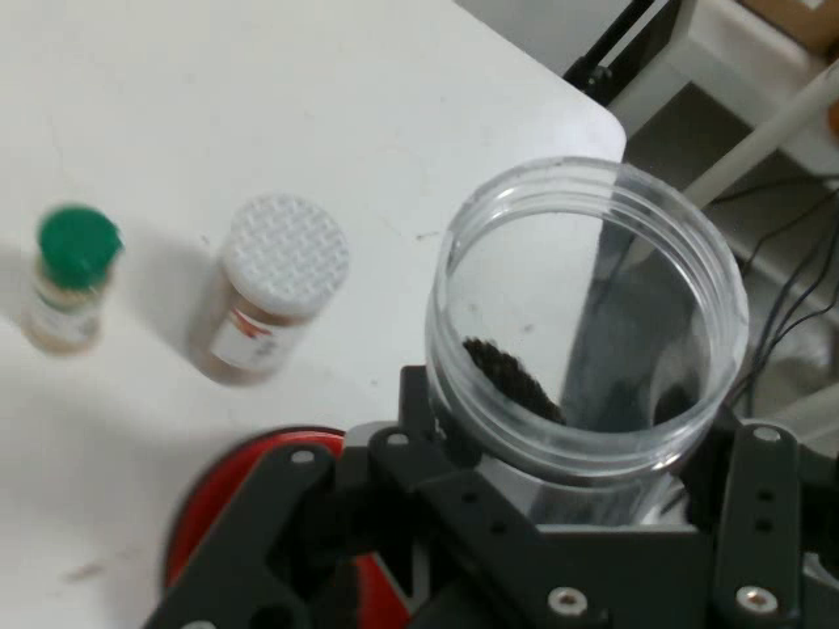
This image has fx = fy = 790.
### Quick check: width of the jar near (283, 265), in centimeters? Round it.
6 cm.

